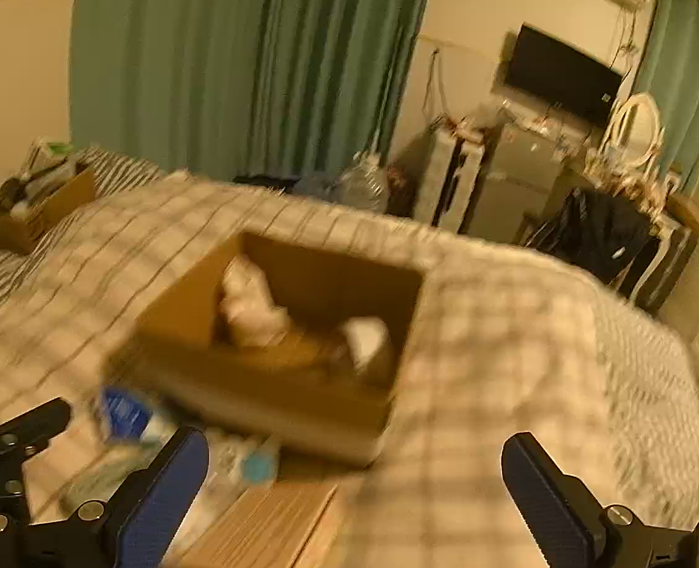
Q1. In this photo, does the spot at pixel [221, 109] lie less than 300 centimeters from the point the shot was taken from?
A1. Yes.

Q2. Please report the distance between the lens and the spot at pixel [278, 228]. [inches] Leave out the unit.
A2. 23.5

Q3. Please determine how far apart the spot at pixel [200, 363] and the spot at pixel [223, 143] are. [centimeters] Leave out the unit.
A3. 202.8

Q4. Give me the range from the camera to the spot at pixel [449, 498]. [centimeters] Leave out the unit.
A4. 24.3

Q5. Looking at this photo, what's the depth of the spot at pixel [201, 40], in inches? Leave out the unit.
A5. 54.7

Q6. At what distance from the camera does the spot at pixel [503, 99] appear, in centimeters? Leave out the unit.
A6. 202.5

